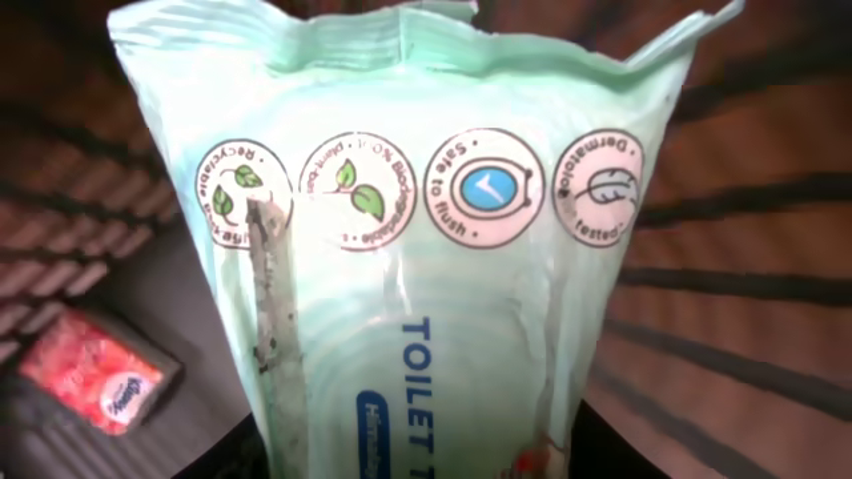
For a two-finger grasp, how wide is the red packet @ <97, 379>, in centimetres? It measures about 7.5 centimetres.
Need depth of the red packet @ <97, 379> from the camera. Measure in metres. The depth is 0.261 metres.
